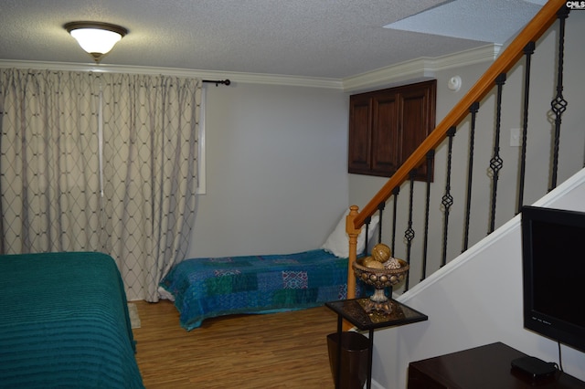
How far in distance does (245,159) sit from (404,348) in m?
2.94

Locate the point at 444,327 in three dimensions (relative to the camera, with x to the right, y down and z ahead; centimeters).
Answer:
(74, 64, 232)

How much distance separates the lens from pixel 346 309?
244 cm

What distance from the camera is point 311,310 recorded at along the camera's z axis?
4.53m

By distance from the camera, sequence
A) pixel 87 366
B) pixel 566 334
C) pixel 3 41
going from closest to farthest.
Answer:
pixel 566 334
pixel 87 366
pixel 3 41

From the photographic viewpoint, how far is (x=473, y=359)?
1.85 metres

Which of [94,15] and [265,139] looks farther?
[265,139]

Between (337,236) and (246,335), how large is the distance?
1.60m

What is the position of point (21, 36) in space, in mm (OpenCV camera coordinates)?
(-1879, -1093, 3328)

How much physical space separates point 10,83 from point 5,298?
265 centimetres

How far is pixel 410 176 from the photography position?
2.62 meters

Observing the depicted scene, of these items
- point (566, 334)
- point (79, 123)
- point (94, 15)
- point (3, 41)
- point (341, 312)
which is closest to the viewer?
point (566, 334)

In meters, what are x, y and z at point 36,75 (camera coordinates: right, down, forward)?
(-2.27, -1.06, 4.25)

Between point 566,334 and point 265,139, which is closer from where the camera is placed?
point 566,334

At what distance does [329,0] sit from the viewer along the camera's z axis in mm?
2488

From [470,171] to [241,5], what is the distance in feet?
4.80

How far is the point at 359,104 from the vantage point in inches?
205

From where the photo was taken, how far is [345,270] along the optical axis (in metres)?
4.63

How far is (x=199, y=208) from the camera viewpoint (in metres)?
4.95

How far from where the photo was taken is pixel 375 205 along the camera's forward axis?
2832 millimetres

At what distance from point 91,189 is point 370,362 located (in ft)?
10.5

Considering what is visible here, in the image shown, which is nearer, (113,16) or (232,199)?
(113,16)

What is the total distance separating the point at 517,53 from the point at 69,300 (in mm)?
2249
